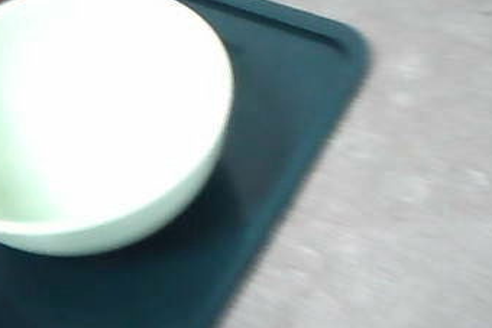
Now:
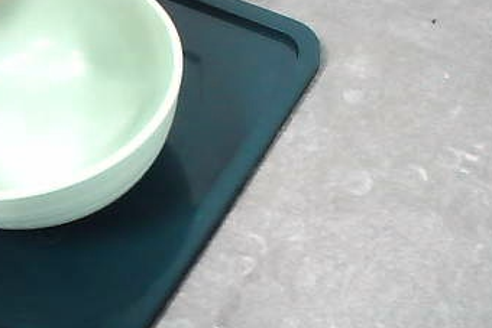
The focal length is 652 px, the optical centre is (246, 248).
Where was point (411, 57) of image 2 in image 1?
[464, 53]
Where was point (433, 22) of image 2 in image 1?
[487, 15]
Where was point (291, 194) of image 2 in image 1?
[343, 205]
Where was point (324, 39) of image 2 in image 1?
[372, 40]
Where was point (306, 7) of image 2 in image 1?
[353, 7]
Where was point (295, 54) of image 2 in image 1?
[343, 58]
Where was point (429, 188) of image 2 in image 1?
[487, 193]
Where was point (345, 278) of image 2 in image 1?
[401, 291]
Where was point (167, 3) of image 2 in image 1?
[211, 15]
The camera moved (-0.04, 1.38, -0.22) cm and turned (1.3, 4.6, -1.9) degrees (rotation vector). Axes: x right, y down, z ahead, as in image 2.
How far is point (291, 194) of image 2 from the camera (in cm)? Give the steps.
Same point in image 1: (343, 205)
Lens distortion: small
With the camera's turn undone = (343, 205) rotated by (-1.3, -4.6, 1.9) degrees = (291, 222)
Parallax in y = 222 - 194 = 28 px
Pixels from centre = 222 - 248 = -26 px
Depth = (focal length × move down - pixels from centre × move ahead) / parallax = (652 × 1.38 - (-26) × (-0.22)) / 28 = (899.76 - 5.72) / 28 = 894.04 / 28 = 31.9 cm
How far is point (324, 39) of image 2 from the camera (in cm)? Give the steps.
Same point in image 1: (372, 40)
Lens distortion: small
With the camera's turn undone = (372, 40) rotated by (-1.3, -4.6, 1.9) degrees = (324, 62)
Parallax in y = 62 - 39 = 23 px
Pixels from centre = 62 - 248 = -186 px
Depth = (focal length × move down - pixels from centre × move ahead) / parallax = (652 × 1.38 - (-186) × (-0.22)) / 23 = (899.76 - 40.92) / 23 = 858.84 / 23 = 37.3 cm
